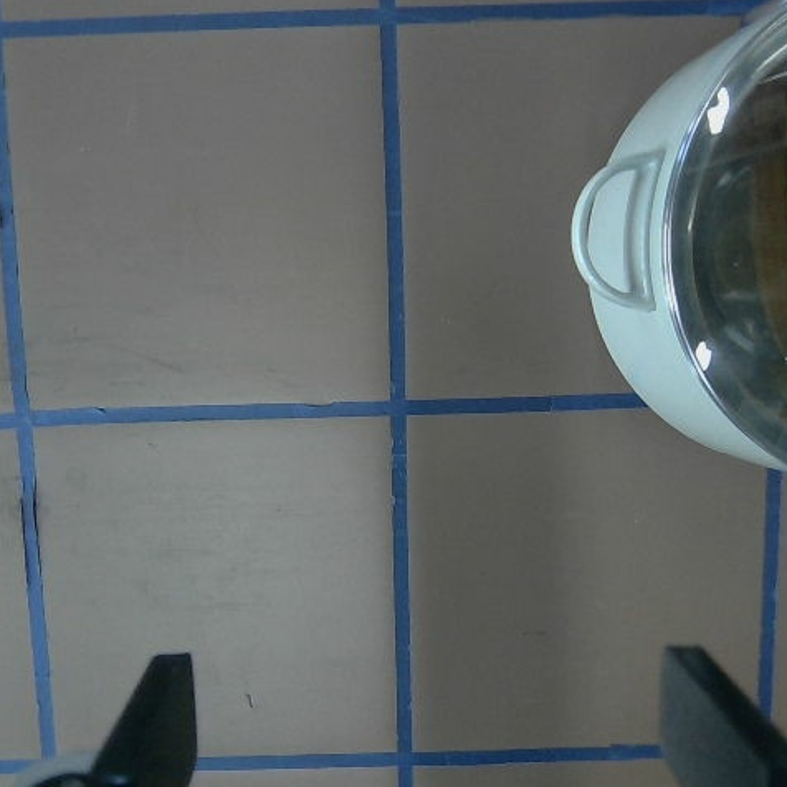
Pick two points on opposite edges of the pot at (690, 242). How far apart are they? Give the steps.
Actual size ≈ 20.0 cm
Opposite edges: (729, 40), (729, 453)
Size in pixels = 453 - 40 = 413 px
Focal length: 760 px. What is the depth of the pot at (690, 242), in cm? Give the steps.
Distance from the camera = focal length × actual size / size in pixels = 760 × 20.0 / 413 = 36.8 cm
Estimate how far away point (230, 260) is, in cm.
47.7
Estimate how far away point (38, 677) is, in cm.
51.0
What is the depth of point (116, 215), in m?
0.475
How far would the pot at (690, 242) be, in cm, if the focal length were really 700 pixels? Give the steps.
Distance from the camera = focal length × actual size / size in pixels = 700 × 20.0 / 413 = 33.9 cm
